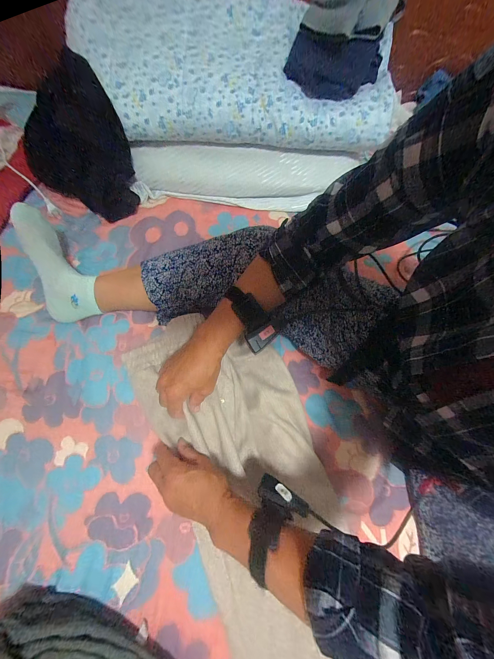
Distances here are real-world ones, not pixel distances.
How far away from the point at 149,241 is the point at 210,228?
15.8 centimetres

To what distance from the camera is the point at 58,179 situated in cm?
54.6

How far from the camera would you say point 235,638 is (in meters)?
0.33

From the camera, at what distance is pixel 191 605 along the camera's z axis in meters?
0.35

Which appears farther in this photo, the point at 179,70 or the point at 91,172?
the point at 91,172

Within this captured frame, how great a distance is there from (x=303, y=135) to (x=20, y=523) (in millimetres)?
907

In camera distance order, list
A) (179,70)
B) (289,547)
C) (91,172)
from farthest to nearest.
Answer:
1. (91,172)
2. (179,70)
3. (289,547)

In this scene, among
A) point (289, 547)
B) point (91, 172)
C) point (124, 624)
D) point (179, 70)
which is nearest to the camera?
point (289, 547)

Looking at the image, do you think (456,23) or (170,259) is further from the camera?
(456,23)

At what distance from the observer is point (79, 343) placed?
1.550 ft

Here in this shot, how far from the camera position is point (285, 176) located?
55.5 cm

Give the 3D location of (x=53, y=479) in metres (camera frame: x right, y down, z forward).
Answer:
(-0.344, 0.266, 0.397)

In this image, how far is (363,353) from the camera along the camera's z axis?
1.308 ft

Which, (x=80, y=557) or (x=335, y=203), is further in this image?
(x=80, y=557)

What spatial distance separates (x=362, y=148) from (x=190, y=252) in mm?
470

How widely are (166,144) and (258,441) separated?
0.66 metres

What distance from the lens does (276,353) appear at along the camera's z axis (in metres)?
0.45

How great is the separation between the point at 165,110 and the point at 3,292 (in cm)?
52.0

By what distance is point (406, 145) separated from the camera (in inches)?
7.50

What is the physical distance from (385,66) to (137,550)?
42.28 inches

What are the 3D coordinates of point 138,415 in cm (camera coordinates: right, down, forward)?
(-20.9, 16.7, 43.2)

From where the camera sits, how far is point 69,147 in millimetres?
510

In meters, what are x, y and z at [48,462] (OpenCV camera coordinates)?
(-0.360, 0.241, 0.405)
